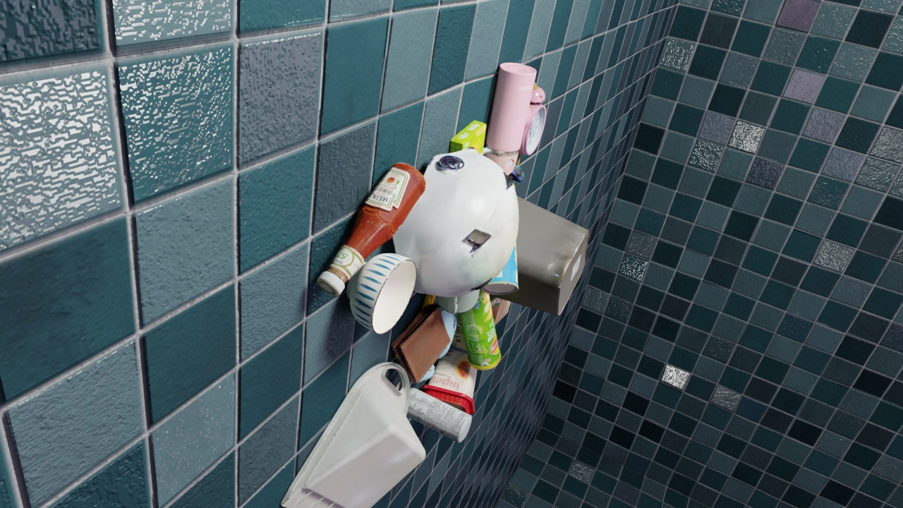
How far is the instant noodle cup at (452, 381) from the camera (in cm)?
143.7
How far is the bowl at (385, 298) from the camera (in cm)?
92.8
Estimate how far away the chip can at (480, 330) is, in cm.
133.6
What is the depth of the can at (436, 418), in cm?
129.6
